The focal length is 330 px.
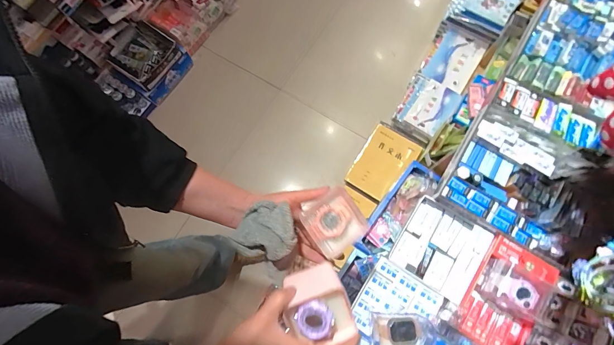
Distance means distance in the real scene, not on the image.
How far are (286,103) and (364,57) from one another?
558mm

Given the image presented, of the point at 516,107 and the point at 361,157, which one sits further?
the point at 361,157

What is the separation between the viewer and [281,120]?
143.5 cm

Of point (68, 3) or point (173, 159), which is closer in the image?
point (173, 159)

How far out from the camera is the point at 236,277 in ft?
3.895

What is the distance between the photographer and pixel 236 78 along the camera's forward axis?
143.1cm

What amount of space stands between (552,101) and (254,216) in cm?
59.1

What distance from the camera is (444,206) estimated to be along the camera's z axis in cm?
58.8

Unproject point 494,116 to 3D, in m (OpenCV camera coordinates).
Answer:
(0.353, -0.105, 0.612)

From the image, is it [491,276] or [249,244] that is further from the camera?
[491,276]

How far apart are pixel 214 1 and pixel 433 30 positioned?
3.135 ft

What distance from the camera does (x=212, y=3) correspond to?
137.7 cm

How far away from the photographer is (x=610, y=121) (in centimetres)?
34.3

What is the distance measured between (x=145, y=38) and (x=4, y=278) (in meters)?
1.288

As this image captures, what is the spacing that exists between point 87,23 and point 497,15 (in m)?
1.480

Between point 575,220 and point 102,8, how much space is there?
1.499 meters

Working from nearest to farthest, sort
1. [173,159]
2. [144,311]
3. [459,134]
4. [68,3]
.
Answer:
[173,159] < [459,134] < [68,3] < [144,311]

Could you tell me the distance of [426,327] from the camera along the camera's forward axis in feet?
1.769

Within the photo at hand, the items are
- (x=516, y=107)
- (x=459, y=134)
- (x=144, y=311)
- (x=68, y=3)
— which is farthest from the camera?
(x=144, y=311)

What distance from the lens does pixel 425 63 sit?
1.299m

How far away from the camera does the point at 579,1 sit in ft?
2.162

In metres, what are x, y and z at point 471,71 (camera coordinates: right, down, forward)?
(0.619, -0.379, 1.225)

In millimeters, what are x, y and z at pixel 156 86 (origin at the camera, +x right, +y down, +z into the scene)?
(-617, -350, 1330)
